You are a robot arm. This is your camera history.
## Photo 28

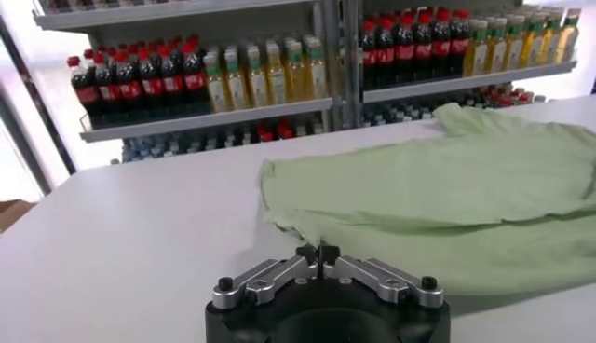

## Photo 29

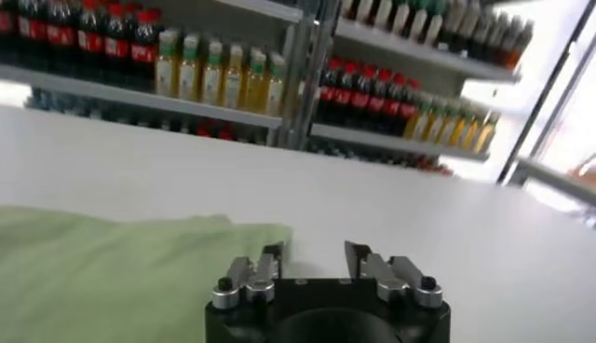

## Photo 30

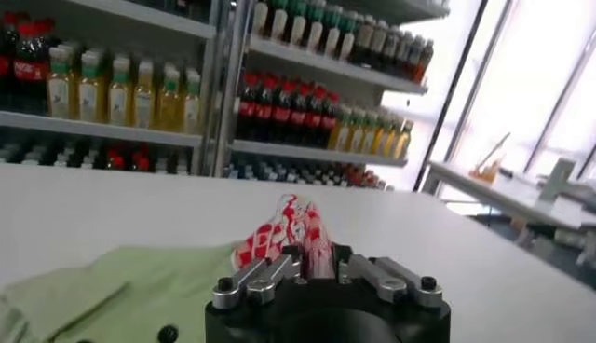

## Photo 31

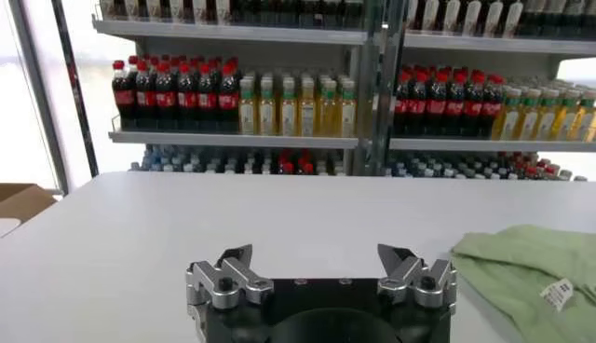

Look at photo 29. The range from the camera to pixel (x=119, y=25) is 35.7 inches.
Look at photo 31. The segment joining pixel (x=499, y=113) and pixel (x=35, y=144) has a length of 93.0 inches.
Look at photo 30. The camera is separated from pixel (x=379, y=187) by 59.9 inches.
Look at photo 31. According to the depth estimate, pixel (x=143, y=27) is 38.9 inches from the camera.
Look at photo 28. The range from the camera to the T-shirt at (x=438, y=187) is 16.6 inches.
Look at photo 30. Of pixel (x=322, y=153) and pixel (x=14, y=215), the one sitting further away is pixel (x=322, y=153).
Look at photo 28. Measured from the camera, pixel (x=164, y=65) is 40.2 inches away.
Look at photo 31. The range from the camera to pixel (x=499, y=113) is 45.6 inches.
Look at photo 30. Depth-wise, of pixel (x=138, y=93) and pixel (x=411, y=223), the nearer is pixel (x=411, y=223).
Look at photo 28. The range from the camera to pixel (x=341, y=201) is 16.2 inches.
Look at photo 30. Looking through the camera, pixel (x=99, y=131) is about 36.6 inches away.
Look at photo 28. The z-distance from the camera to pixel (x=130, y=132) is 42.3 inches.
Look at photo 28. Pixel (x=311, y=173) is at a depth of 18.9 inches.
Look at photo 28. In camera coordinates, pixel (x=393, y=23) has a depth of 43.4 inches.
